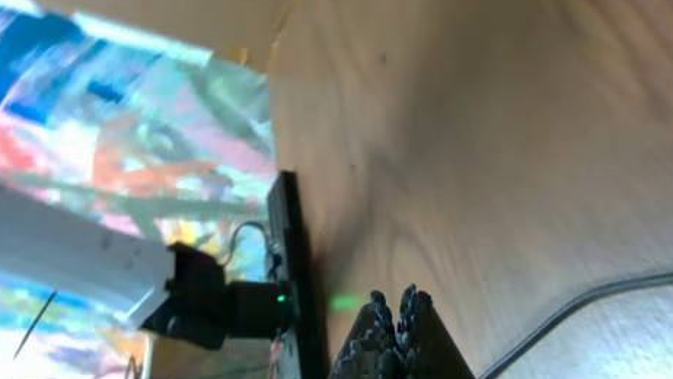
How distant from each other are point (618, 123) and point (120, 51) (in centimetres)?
91.3

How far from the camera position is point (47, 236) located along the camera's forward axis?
40.5 centimetres

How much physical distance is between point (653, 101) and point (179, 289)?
414mm

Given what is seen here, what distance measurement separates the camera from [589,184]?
24.3 cm

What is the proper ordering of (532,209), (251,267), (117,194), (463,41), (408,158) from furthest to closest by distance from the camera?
(251,267) → (117,194) → (408,158) → (463,41) → (532,209)

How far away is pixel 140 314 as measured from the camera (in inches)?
17.75

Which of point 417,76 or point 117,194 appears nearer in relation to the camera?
point 417,76

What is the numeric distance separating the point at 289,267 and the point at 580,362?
365 mm

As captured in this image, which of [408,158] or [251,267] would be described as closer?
[408,158]

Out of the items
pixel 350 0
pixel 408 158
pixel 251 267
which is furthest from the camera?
pixel 251 267

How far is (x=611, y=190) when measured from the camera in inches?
9.05

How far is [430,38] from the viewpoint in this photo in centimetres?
41.3

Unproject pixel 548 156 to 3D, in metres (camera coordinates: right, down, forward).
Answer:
(0.127, -0.020, 0.271)

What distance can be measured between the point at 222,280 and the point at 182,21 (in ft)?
1.891

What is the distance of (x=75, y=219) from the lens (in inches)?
16.85

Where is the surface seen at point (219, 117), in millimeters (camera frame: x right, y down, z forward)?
(-254, -160, 1061)

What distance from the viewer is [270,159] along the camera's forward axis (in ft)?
3.841

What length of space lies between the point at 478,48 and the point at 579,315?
206 mm

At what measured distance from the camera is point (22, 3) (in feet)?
2.709

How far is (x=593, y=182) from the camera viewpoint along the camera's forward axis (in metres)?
0.240

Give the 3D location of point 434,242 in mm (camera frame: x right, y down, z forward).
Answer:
(76, 40, 358)

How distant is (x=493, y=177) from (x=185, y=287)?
12.19 inches
